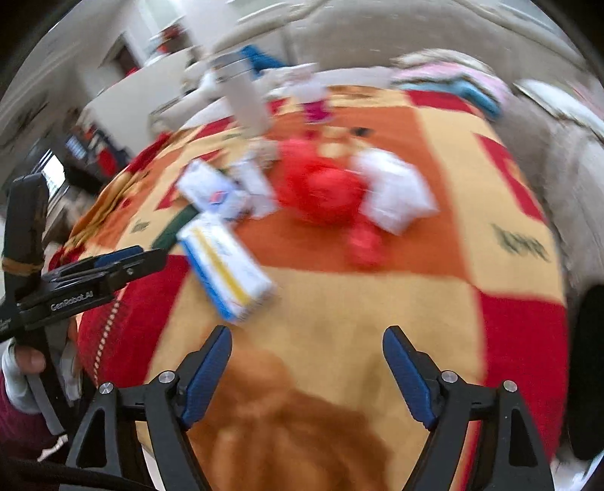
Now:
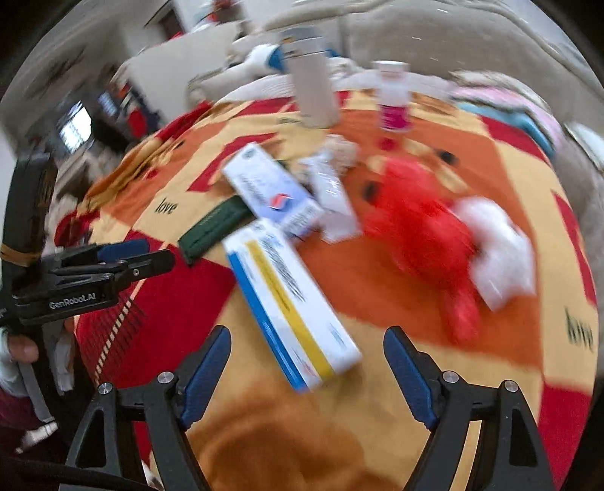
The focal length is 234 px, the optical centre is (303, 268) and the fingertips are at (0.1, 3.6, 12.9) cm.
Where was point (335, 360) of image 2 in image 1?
[251, 289]
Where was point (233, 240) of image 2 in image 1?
[183, 231]
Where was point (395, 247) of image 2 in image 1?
[298, 206]
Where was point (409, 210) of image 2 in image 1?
[298, 174]
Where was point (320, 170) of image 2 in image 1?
[246, 167]
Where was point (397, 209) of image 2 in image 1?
[290, 177]
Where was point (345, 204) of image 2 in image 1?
[266, 187]
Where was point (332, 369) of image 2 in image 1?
[250, 297]
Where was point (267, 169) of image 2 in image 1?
[208, 177]
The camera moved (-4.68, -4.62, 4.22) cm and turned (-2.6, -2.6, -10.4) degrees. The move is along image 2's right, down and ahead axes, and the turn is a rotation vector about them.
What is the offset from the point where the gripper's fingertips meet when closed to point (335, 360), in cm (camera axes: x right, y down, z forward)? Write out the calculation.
Match in image 1: (251, 289)
Lens distortion: small
With the camera's turn undone = (251, 289) rotated by (2.6, 2.6, 10.4) degrees = (260, 270)
Shift in y = 270 - 360 = -90 px
Pixels from centre = 270 - 268 = 2 px
Depth = (focal length × move down - pixels from centre × move ahead) / shift = (234 × (-4.62) - 2 × 4.22) / (-90) = (-1081.08 - 8.44) / (-90) = -1089.52 / (-90) = 12.1 cm
Right of the camera ≈ 1.8 cm
Down from the camera ≈ 5.0 cm
Offset = (right, down, depth) - fingertips = (1.8, 5.0, 12.1) - (0.1, 3.6, 12.9) = (1.7, 1.4, -0.8) cm
Between the fingers? maybe
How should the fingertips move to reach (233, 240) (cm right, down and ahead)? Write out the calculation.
Match in image 1: (183, 231)
Lens distortion: too large to triangulate
Depth ≈ 17.3 cm
Right of the camera ≈ -5.4 cm
Down from the camera ≈ -2.2 cm
Offset = (right, down, depth) - fingertips = (-5.4, -2.2, 17.3) - (0.1, 3.6, 12.9) = (-5.5, -5.8, 4.4) cm
Between the fingers? no
